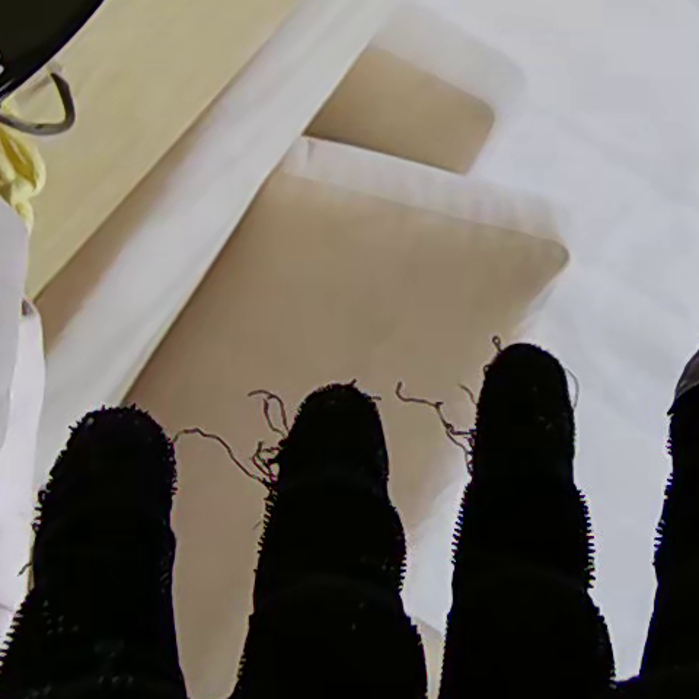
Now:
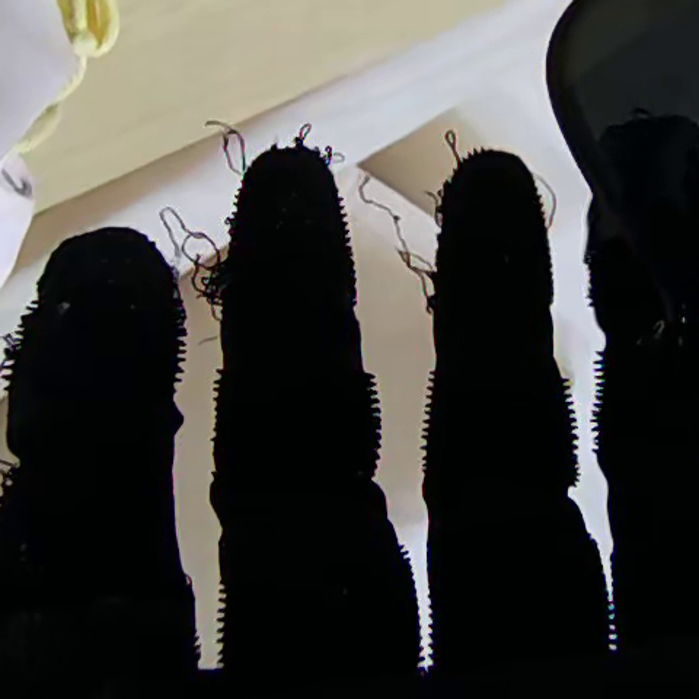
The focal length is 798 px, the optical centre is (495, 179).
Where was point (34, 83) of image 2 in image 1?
[4, 277]
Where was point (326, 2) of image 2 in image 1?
[211, 18]
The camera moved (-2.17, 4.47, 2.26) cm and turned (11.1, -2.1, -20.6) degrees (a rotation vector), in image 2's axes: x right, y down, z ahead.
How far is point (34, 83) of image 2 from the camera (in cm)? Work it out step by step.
Same point in image 1: (4, 277)
Lens distortion: small
Corrected for the turn = (4, 277) rotated by (-11.1, 2.1, 20.6) degrees = (3, 254)
Shift in y = 254 − 83 = 171 px
Pixels from centre = 254 − 179 = 75 px
Depth = (focal length × move down − pixels from centre × move ahead) ÷ shift = (798 × 4.47 − 75 × 2.26) ÷ 171 = (3567.06 − 169.5) ÷ 171 = 3397.56 ÷ 171 = 19.9 cm
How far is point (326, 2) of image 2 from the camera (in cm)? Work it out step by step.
Same point in image 1: (211, 18)
Lens distortion: small
Corrected for the turn = (211, 18) rotated by (-11.1, 2.1, 20.6) degrees = (296, 92)
Shift in y = 92 − 2 = 90 px
Pixels from centre = 92 − 179 = -87 px
Depth = (focal length × move down − pixels from centre × move ahead) ÷ shift = (798 × 4.47 − (-87) × 2.26) ÷ 90 = (3567.06 − (-196.62)) ÷ 90 = 3763.68 ÷ 90 = 41.8 cm
